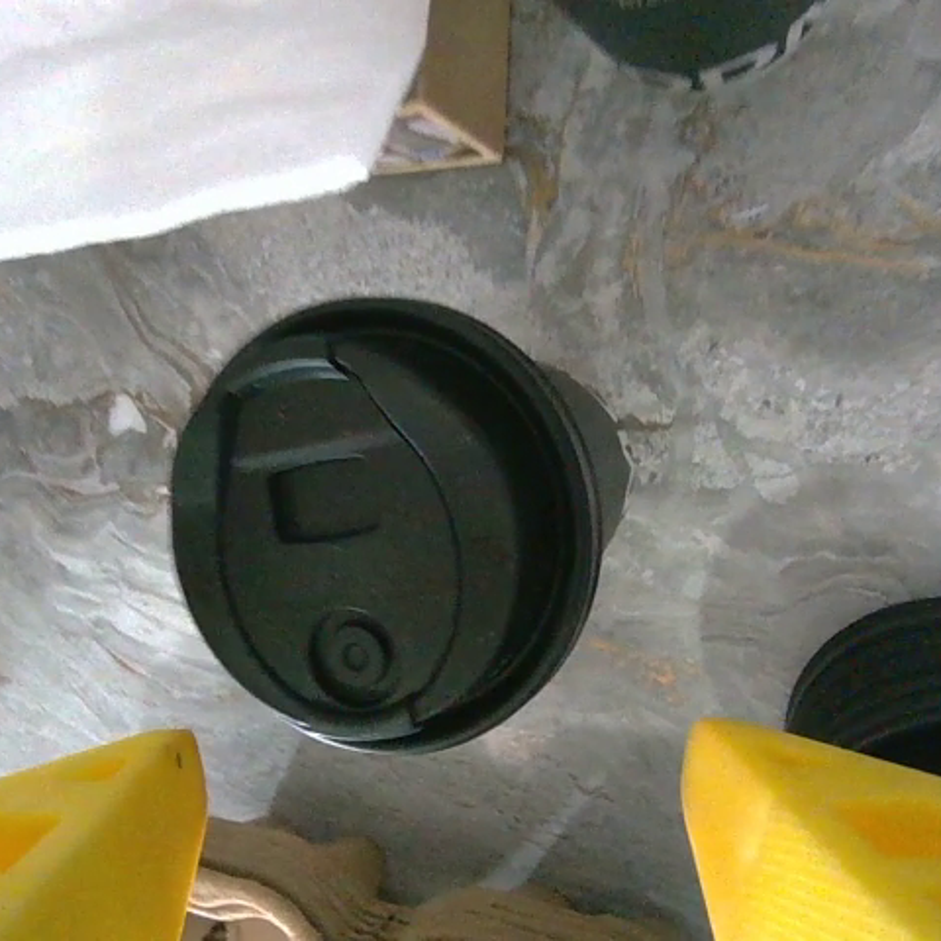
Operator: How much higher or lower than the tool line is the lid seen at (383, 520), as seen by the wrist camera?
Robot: up by 0.8 cm
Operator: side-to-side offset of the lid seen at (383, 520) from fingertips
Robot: left by 1.0 cm
